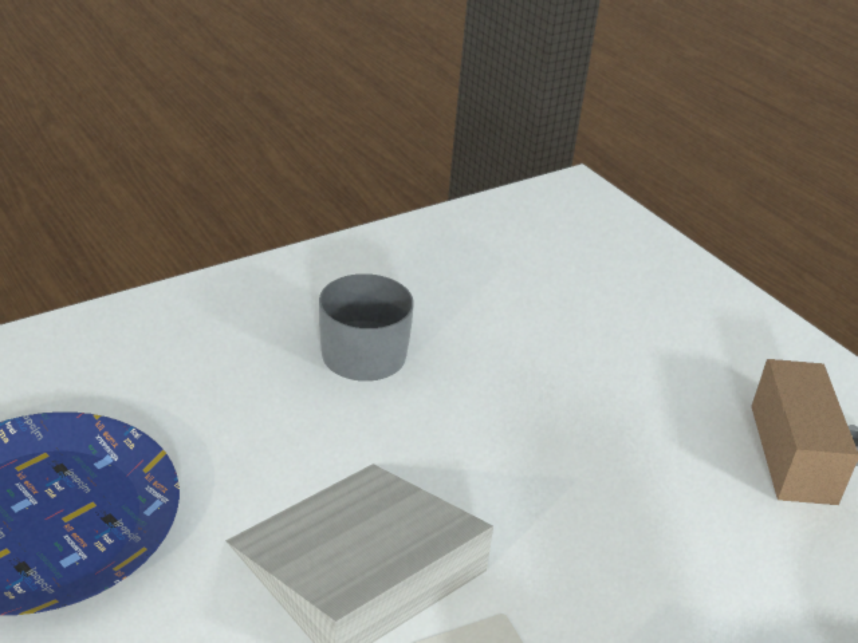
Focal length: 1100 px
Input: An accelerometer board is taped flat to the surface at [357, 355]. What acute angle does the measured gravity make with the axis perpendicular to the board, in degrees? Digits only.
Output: 87
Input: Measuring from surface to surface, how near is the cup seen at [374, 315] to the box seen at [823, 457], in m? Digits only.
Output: 0.248
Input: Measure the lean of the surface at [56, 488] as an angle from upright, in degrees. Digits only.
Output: 90
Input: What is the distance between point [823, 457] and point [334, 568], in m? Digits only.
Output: 0.314
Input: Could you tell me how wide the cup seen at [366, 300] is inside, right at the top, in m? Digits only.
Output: 0.064
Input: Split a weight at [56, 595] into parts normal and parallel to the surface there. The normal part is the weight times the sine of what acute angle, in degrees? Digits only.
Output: 64
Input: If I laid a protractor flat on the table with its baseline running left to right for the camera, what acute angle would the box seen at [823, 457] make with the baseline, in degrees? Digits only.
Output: 87
